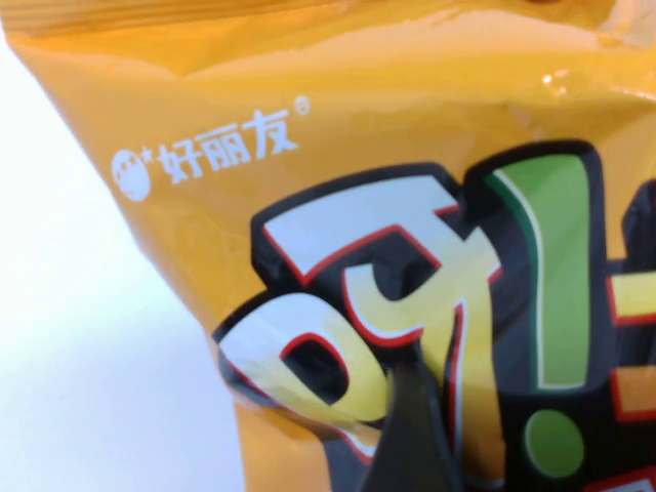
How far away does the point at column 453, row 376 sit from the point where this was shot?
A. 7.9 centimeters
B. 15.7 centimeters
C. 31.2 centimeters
B

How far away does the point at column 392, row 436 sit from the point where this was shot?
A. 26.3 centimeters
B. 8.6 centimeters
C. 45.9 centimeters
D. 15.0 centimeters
B

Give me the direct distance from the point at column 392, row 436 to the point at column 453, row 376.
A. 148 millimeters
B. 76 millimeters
B

